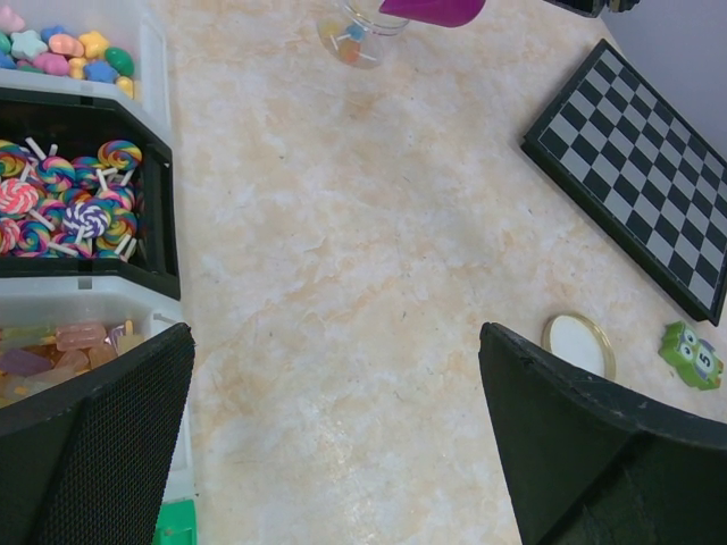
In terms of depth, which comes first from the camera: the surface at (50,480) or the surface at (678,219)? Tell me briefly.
The surface at (50,480), I think.
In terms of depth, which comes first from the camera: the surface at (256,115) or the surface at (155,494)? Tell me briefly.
The surface at (155,494), I think.
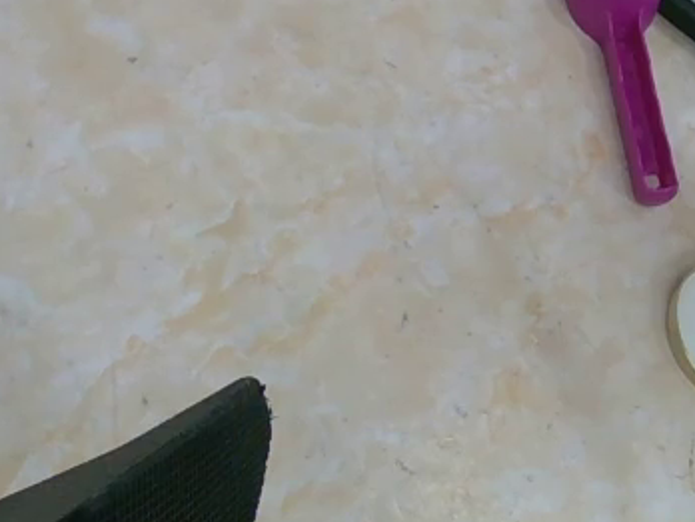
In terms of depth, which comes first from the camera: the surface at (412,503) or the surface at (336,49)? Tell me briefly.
The surface at (412,503), I think.
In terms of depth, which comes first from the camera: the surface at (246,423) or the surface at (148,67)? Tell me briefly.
The surface at (246,423), I think.
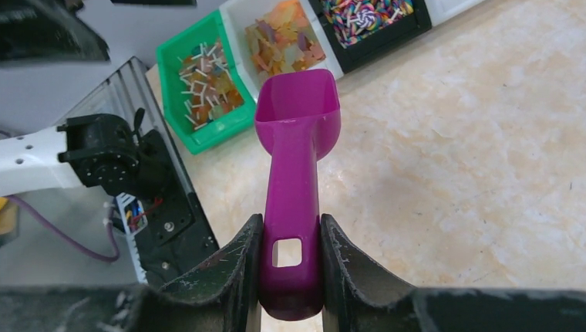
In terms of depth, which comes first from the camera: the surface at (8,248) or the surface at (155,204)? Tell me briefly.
The surface at (155,204), I think.
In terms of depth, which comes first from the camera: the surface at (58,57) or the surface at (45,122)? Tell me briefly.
The surface at (58,57), I think.
